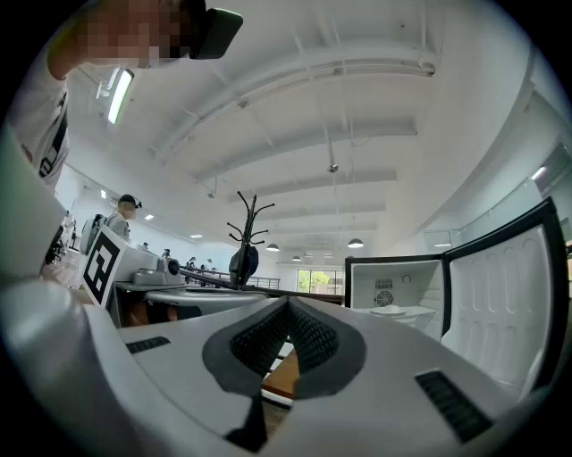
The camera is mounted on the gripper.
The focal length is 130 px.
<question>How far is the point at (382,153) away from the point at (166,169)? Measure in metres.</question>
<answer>about 6.62m</answer>
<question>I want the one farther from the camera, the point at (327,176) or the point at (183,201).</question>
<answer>the point at (183,201)</answer>
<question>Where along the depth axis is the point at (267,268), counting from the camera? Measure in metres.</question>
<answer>about 6.95m</answer>
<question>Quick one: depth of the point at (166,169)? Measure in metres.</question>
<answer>about 3.52m</answer>
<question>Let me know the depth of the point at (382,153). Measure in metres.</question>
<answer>about 2.79m</answer>
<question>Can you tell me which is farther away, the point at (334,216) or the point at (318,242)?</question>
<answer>the point at (318,242)</answer>
